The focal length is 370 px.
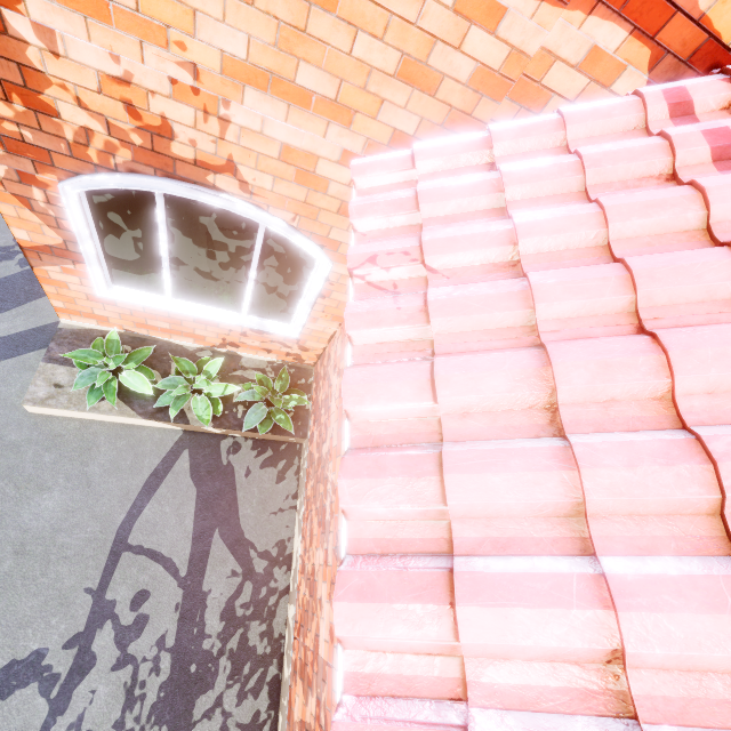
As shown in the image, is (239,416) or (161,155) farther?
(239,416)

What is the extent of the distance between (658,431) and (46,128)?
3550 mm

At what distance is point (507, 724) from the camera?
1.00 meters

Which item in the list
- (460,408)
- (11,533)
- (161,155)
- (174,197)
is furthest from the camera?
(11,533)

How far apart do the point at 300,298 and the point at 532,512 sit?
3.03 meters

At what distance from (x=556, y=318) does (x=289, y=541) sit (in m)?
3.93

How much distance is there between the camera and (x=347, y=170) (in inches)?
97.6

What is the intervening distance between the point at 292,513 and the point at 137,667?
74.3 inches

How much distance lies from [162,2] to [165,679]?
498 cm

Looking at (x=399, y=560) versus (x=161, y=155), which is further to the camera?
(x=161, y=155)

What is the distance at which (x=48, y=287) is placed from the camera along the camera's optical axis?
356cm

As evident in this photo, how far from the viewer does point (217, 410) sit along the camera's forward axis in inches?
167

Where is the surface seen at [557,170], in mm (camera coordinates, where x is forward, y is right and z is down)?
(1835, 966, -978)

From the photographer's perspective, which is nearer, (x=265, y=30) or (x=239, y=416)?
(x=265, y=30)

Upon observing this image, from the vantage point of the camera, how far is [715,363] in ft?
4.09

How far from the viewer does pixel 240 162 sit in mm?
2432

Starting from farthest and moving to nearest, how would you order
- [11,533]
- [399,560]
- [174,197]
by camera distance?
[11,533]
[174,197]
[399,560]

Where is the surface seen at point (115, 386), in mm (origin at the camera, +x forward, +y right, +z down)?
(3840, -2622, 222)

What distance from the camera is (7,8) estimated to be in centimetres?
175

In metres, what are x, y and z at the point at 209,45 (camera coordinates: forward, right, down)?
(1.88, -0.80, -1.64)

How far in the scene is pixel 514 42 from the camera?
1861mm

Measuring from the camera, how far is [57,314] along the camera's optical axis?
3967mm

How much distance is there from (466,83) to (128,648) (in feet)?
17.0
